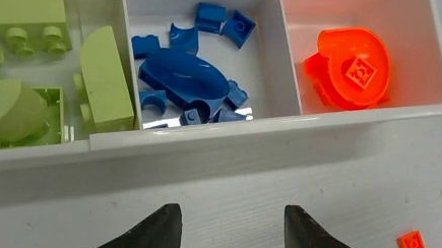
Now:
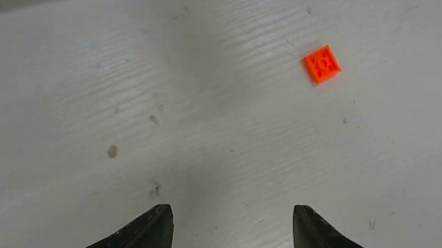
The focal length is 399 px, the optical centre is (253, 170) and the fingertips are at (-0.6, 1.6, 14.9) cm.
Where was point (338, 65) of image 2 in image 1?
[424, 247]
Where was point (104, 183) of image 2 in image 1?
out of view
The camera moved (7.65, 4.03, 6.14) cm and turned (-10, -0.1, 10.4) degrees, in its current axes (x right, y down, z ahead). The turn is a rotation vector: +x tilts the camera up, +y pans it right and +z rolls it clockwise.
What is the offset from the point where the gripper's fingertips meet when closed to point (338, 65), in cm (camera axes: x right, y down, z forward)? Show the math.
Same point in image 1: (424, 247)
Lens distortion: small
With the camera's turn undone = (424, 247) rotated by (10, 0.1, -10.4) degrees = (428, 145)
Parallax in x = 428 - 338 = 90 px
Pixels from centre = 428 - 253 = 175 px
Depth = (focal length * move right - pixels from centre * move ahead) / parallax = (399 * 7.65 - 175 * 6.14) / 90 = (3052.35 - 1074.5) / 90 = 1977.85 / 90 = 22.0 cm
Right of the camera = (x - centre x) * depth / focal length = (338 - 253) * 22.0 / 399 = 4.7 cm
Down from the camera = (y - centre y) * depth / focal length = (65 - 170) * 22.0 / 399 = -5.8 cm
Offset = (right, down, depth) - fingertips = (4.7, -5.8, 22.0) - (-0.6, 1.6, 14.9) = (5.3, -7.4, 7.1) cm
If I closed now, would that point be between the fingertips? no
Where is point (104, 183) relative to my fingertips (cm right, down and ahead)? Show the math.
Same point in image 1: out of view, so can't triangulate
Estimated depth ~ 18.3 cm
Right of the camera = (x - centre x) * depth / focal length = (104 - 253) * 18.3 / 399 = -6.8 cm
Down from the camera = (y - centre y) * depth / focal length = (183 - 170) * 18.3 / 399 = 0.6 cm
Offset = (right, down, depth) - fingertips = (-6.8, 0.6, 18.3) - (-0.6, 1.6, 14.9) = (-6.2, -1.0, 3.4) cm
If I closed now, would that point be between the fingertips? no
